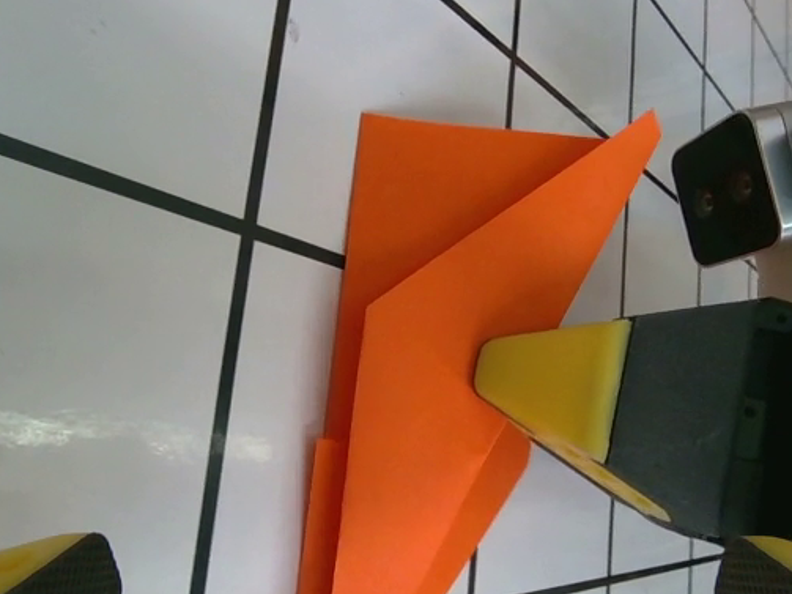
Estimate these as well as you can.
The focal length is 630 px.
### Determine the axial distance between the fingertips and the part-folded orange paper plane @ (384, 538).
Approximately 56mm.

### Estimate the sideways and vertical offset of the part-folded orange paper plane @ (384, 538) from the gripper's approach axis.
8mm left; 49mm down.

